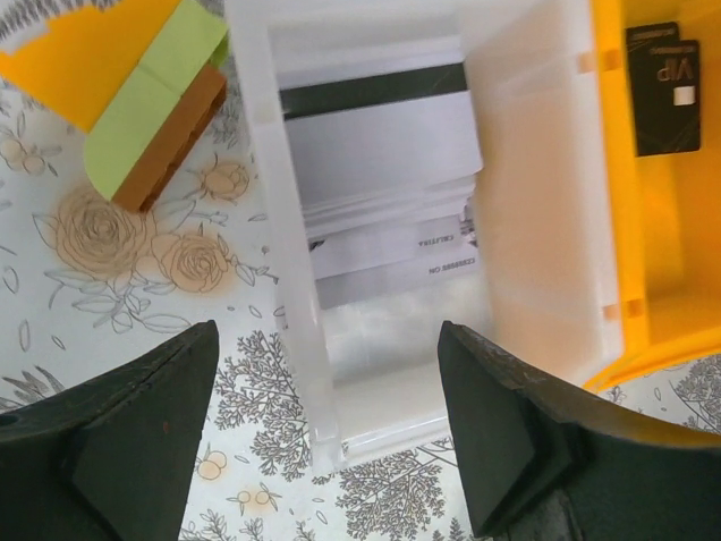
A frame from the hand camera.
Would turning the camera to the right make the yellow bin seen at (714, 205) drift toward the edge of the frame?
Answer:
no
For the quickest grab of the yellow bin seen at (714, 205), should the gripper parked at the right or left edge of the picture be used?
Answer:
right
